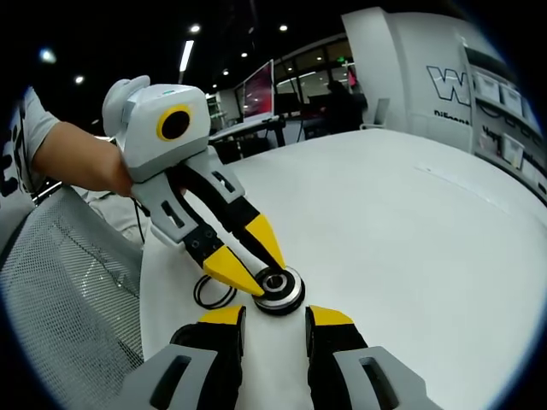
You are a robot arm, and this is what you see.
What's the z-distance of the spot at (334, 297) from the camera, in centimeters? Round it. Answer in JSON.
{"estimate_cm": 14}

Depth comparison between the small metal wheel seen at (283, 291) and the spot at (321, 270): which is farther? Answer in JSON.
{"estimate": "spot at (321, 270)"}

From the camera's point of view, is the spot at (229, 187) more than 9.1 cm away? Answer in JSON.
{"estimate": true}

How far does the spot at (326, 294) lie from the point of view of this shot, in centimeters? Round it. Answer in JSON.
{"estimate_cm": 14}

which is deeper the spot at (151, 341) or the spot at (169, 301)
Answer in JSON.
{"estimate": "spot at (169, 301)"}

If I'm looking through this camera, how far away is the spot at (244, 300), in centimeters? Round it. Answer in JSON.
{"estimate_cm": 15}

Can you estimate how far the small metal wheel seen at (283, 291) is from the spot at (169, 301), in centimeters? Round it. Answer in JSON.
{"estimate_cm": 12}

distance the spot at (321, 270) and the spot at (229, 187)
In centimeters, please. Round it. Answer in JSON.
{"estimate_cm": 11}

